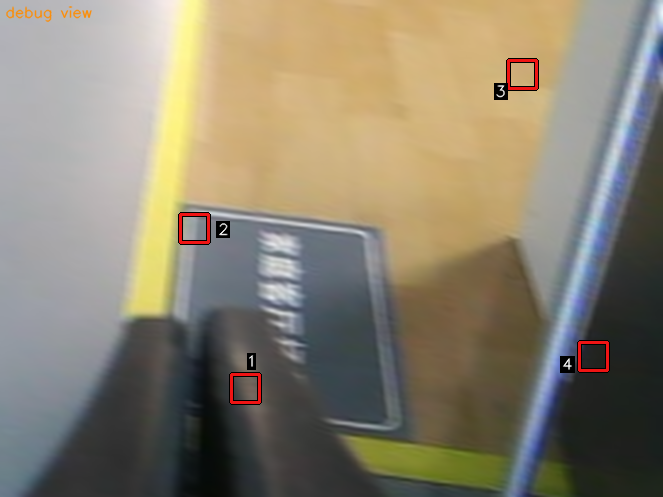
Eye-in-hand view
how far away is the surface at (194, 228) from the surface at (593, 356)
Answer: 0.63 m
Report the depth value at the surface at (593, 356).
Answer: 1.39 m
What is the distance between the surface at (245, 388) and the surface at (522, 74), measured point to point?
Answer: 2.31 m
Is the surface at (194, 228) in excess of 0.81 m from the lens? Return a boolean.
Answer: true
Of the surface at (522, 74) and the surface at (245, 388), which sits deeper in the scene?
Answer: the surface at (522, 74)
